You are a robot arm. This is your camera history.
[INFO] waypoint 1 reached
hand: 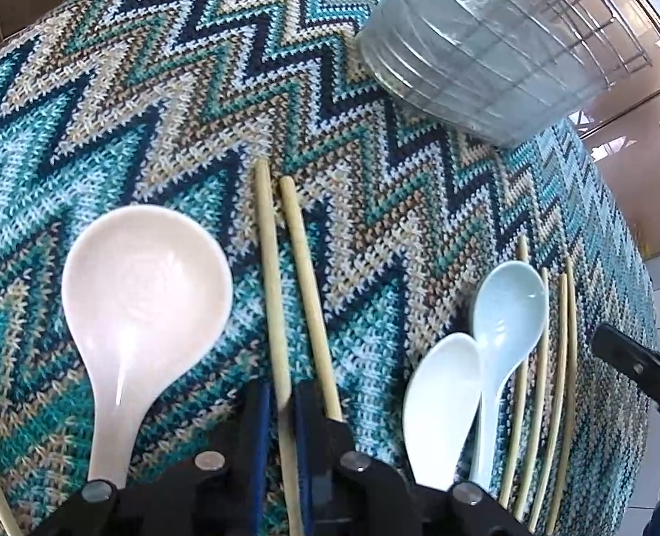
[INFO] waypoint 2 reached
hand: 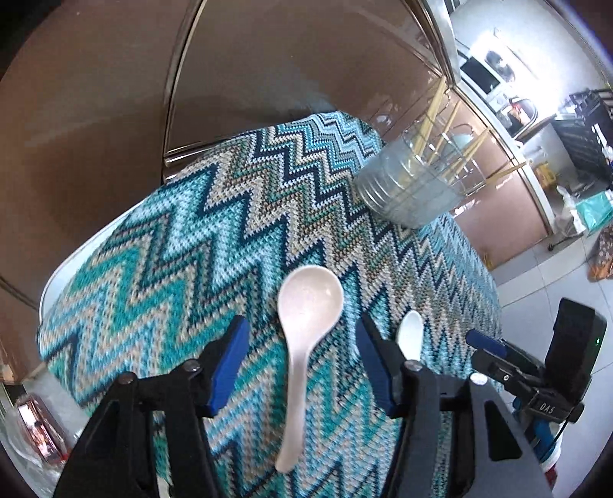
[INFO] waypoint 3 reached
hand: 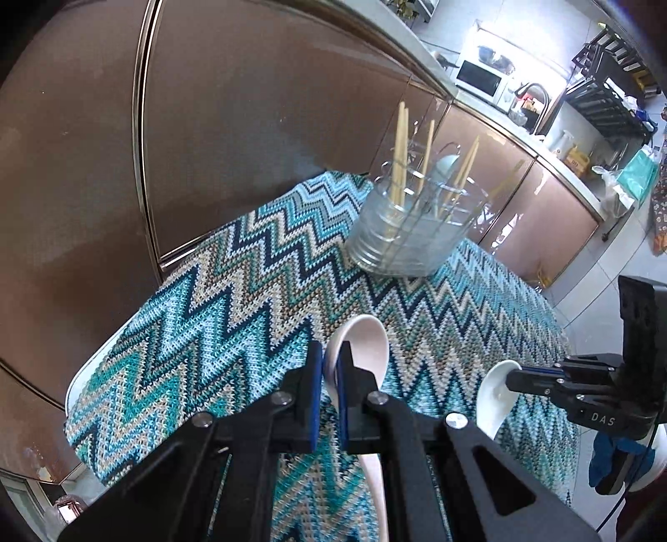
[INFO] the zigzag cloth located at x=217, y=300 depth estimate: 8 in.
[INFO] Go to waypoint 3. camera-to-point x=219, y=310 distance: 8 in.
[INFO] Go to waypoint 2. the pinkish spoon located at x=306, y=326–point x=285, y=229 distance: 3 in.
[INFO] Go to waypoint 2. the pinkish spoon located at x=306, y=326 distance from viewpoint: 6 in.
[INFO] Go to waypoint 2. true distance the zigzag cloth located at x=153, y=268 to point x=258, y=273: 3 in.
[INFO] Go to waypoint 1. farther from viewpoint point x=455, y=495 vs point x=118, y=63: Point x=118, y=63.
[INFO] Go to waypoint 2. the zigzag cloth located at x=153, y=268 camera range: 5 in.
